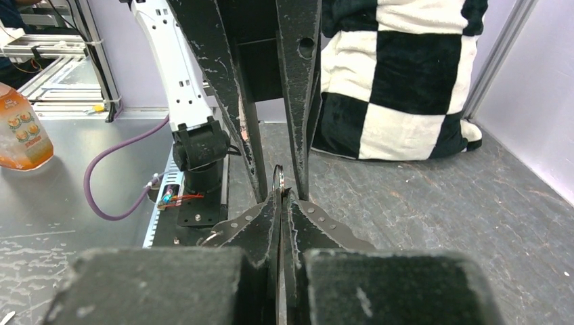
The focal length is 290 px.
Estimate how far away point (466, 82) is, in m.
0.576
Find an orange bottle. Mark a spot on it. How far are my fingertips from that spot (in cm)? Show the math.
Where the fingertips would meet: pixel (282, 196), depth ≈ 15.0 cm
Orange bottle: pixel (20, 128), depth ≈ 52.1 cm
Ahead = object depth - fingertip depth = 52.1 - 15.0 = 37.1 cm
Right of the fingertips ≈ -47.5 cm
Down from the fingertips ≈ -7.9 cm
Total distance = √(ahead² + right² + down²) = √(37.1² + (-47.5)² + (-7.9)²) = 60.8 cm
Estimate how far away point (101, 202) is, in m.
0.526
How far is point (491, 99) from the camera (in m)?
0.826
